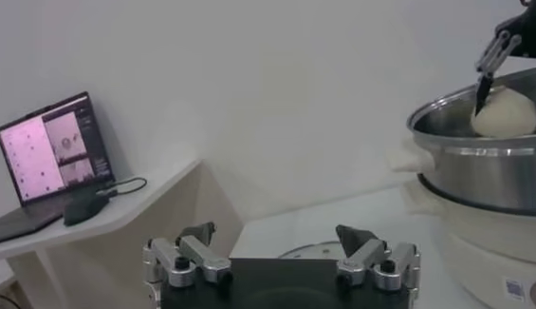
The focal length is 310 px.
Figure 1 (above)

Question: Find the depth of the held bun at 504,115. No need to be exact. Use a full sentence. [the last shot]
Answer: The held bun at 504,115 has a depth from the camera of 40 centimeters.

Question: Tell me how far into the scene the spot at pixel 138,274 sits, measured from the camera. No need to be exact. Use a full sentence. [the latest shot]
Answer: The camera depth at the spot at pixel 138,274 is 98 centimeters.

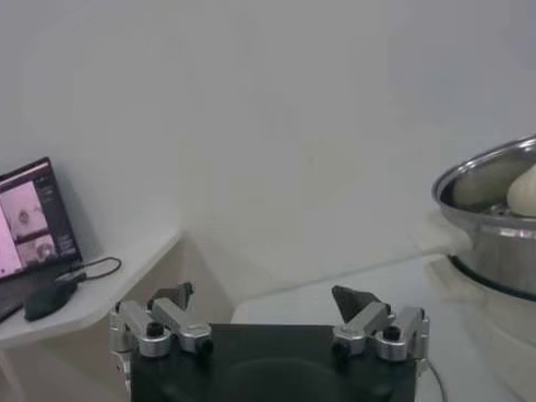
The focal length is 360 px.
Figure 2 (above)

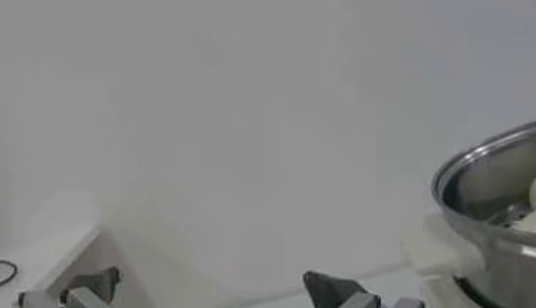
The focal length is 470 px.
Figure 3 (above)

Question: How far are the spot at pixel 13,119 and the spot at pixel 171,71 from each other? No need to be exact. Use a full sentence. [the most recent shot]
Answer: The spot at pixel 13,119 and the spot at pixel 171,71 sit about 29 centimeters from each other.

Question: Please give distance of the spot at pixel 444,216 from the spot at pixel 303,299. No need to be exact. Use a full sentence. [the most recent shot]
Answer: The distance from the spot at pixel 444,216 to the spot at pixel 303,299 is 39 centimeters.

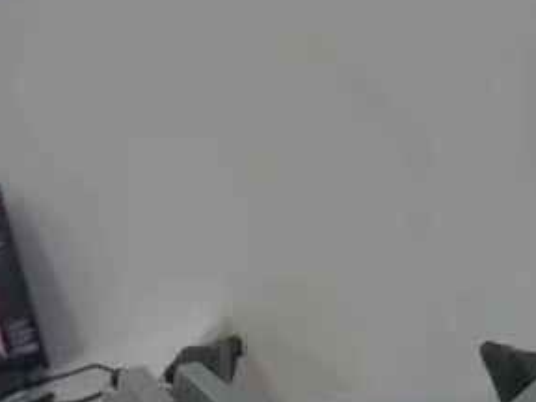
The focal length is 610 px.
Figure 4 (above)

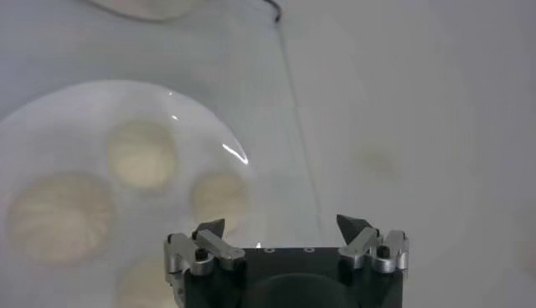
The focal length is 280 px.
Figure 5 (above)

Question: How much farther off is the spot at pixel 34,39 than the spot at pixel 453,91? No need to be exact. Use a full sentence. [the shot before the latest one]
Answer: The offset in depth of the spot at pixel 34,39 relative to the spot at pixel 453,91 is 16 centimeters.

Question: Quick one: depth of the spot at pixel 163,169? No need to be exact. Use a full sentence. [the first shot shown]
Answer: The spot at pixel 163,169 appears at a camera distance of 80 centimeters.

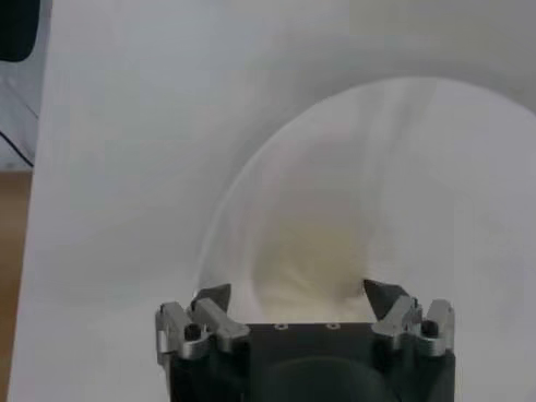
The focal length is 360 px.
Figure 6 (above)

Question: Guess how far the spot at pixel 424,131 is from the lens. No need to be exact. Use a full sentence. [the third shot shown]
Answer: The spot at pixel 424,131 is at a depth of 72 centimeters.

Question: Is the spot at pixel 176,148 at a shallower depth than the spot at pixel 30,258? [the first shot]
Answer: yes

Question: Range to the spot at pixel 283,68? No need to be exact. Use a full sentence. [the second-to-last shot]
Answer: The z-distance from the camera to the spot at pixel 283,68 is 58 centimeters.

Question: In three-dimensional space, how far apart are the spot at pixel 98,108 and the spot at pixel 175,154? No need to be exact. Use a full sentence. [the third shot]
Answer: The distance separating the spot at pixel 98,108 and the spot at pixel 175,154 is roughly 15 centimeters.

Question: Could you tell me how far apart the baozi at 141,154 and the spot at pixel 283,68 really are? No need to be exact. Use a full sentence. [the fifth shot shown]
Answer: A string stretched from the baozi at 141,154 to the spot at pixel 283,68 would measure 36 centimeters.

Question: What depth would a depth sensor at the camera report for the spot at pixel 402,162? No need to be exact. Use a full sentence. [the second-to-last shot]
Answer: The distance between the lens and the spot at pixel 402,162 is 44 centimeters.

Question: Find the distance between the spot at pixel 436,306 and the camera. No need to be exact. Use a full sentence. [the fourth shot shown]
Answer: The depth of the spot at pixel 436,306 is 72 centimeters.

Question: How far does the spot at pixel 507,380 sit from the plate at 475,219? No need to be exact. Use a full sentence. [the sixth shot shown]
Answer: Taking depth into account, the plate at 475,219 and the spot at pixel 507,380 are 13 centimeters apart.

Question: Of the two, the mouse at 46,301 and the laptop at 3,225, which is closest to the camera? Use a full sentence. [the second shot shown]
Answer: The nearer to the camera, of the mouse at 46,301 and the laptop at 3,225, is the mouse.

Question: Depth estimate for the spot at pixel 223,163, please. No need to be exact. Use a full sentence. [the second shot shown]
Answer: The distance between the lens and the spot at pixel 223,163 is 75 centimeters.

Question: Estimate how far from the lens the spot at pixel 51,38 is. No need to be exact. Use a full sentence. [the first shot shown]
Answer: The picture puts the spot at pixel 51,38 at a depth of 82 centimeters.

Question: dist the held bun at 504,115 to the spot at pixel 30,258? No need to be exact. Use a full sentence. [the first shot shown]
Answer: The Euclidean distance from the held bun at 504,115 to the spot at pixel 30,258 measures 137 centimeters.

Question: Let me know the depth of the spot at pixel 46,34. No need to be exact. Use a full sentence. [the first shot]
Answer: The spot at pixel 46,34 is at a depth of 82 centimeters.

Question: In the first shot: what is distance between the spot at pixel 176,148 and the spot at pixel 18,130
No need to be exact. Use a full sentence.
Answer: The distance separating the spot at pixel 176,148 and the spot at pixel 18,130 is roughly 49 centimeters.

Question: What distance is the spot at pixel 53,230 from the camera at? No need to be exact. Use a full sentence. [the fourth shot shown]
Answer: Judging by eye, the spot at pixel 53,230 is 87 centimeters from the camera.

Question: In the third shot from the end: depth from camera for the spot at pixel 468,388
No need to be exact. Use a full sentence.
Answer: The camera is separated from the spot at pixel 468,388 by 72 centimeters.

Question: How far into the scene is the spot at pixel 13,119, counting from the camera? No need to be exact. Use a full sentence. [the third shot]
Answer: The camera is separated from the spot at pixel 13,119 by 74 centimeters.

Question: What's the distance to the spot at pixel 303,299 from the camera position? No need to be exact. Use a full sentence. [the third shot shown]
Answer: The distance between the camera and the spot at pixel 303,299 comes out to 74 centimeters.

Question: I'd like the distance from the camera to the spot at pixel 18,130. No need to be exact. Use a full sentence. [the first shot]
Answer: In camera coordinates, the spot at pixel 18,130 has a depth of 89 centimeters.

